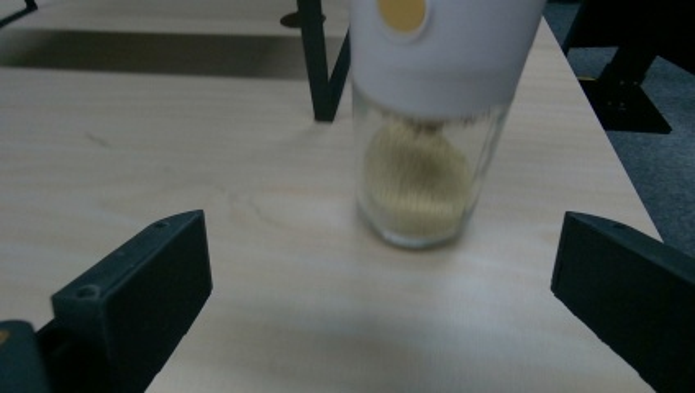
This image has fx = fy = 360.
### I'd like the distance from the camera to point (430,370). Measure in mm. Return JSON.
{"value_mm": 124}

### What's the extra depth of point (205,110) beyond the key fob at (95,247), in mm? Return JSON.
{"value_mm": null}

### If you measured straight from the white cap at (430,115) to point (499,316) with a ruler, what would you get, in mm? Return JSON.
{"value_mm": 82}

### Quick one: point (615,110) or point (599,64), which is farther out from the camera? Return JSON.
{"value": "point (599,64)"}

